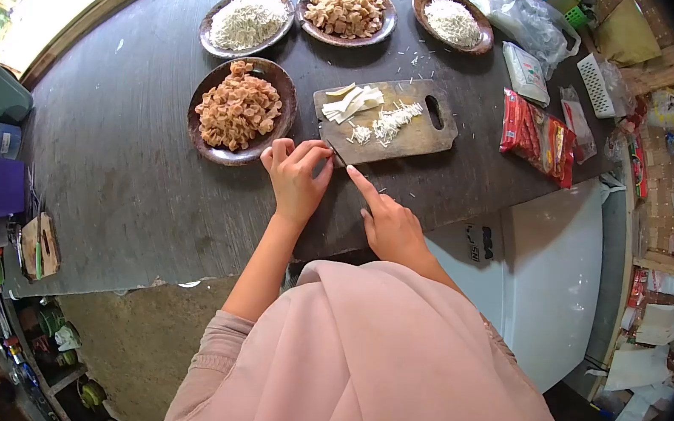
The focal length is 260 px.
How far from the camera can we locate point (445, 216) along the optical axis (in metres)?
0.434

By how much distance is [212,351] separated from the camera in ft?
0.877

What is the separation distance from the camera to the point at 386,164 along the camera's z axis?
1.384 feet

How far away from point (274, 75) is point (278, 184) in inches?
7.46

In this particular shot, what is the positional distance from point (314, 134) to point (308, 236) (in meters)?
0.165

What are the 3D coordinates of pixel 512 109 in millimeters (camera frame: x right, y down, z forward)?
(371, -209, 424)

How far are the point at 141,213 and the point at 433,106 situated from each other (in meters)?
0.579

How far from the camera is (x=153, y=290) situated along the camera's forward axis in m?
1.304

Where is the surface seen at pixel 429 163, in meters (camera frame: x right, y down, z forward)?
(0.161, -0.081, 0.428)

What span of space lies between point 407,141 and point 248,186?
0.884 ft

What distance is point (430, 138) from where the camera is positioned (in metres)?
0.408

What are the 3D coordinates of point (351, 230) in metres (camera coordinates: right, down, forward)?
(0.024, 0.032, 0.424)

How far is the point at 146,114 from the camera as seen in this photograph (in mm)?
388

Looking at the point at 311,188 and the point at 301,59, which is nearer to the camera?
the point at 311,188

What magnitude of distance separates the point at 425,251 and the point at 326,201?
6.87 inches

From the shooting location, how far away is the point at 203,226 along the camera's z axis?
1.331ft

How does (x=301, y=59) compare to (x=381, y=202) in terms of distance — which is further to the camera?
(x=301, y=59)

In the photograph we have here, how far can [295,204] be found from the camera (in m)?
0.356

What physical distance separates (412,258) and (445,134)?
0.230 m

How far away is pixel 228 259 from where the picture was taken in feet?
1.344
